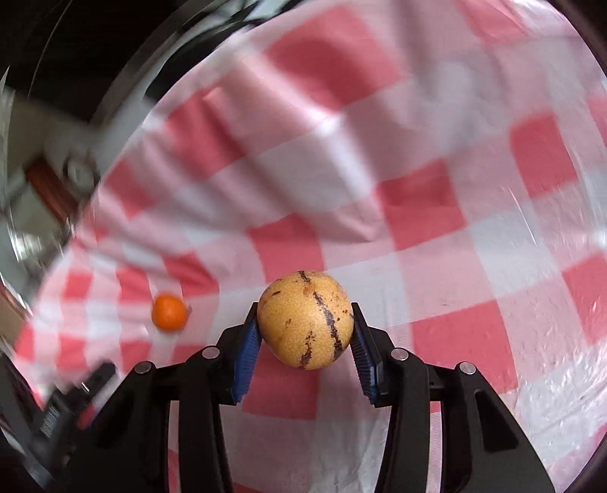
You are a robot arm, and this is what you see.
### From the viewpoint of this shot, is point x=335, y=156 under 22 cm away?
yes

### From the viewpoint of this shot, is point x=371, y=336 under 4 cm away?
no

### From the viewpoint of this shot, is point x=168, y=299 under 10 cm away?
no

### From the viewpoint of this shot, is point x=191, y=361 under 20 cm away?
yes

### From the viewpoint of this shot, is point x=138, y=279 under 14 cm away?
no

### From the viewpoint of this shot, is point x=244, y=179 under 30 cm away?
yes

